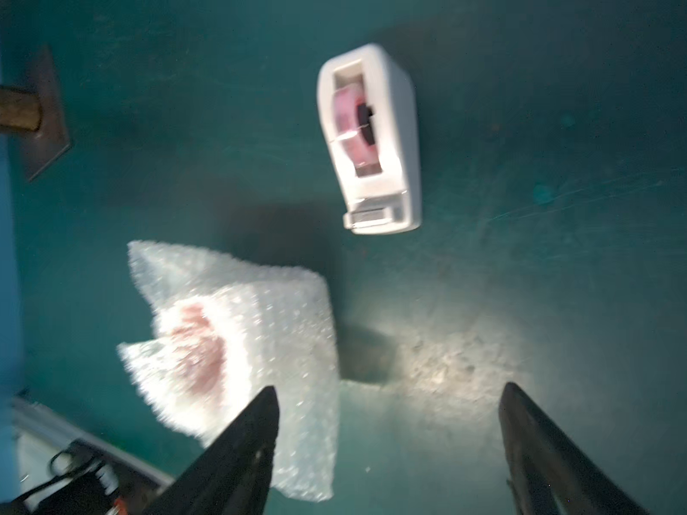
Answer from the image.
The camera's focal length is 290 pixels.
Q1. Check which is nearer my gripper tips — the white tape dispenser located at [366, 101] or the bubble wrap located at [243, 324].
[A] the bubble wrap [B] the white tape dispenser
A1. A

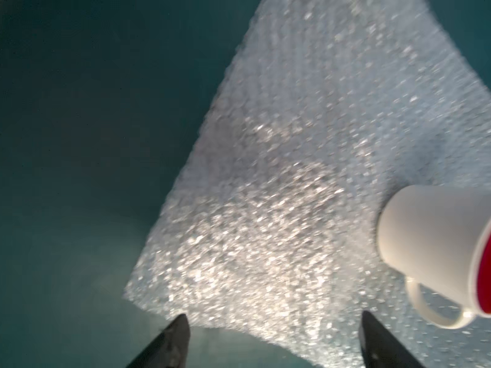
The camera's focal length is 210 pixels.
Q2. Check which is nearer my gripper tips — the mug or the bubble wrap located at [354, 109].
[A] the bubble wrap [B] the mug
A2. B

